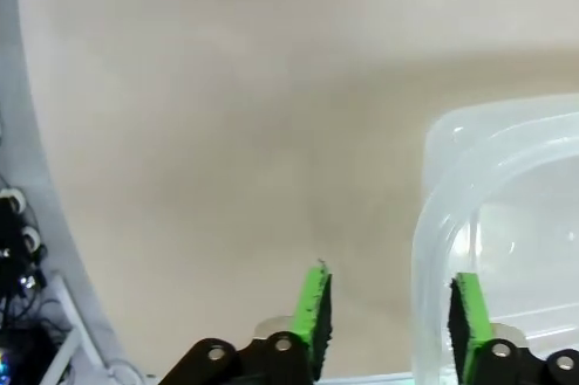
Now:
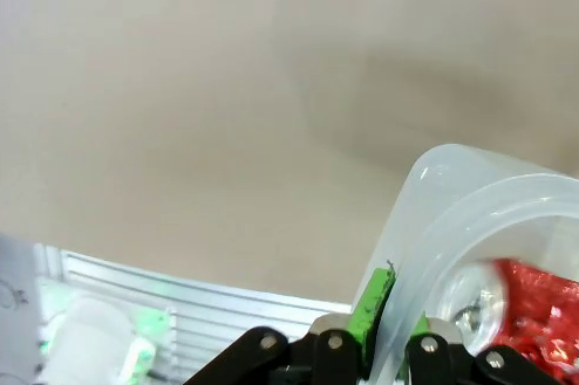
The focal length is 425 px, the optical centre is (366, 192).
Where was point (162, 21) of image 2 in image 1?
out of view
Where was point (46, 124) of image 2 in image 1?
[389, 198]
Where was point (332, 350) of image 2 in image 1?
on the gripper
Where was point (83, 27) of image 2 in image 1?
[469, 11]
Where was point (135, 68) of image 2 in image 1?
[570, 75]
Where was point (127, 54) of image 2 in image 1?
[557, 53]
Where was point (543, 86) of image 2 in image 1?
out of view
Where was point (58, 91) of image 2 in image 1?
[417, 135]
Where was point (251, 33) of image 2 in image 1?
out of view
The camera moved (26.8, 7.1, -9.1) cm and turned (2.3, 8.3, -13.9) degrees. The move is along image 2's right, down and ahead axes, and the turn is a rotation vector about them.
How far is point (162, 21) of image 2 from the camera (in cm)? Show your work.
In image 1: out of view, so can't triangulate
Depth ≈ 28.3 cm
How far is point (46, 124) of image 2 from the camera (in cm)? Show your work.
In image 1: (389, 198)
Lens distortion: too large to triangulate
Depth ≈ 30.3 cm
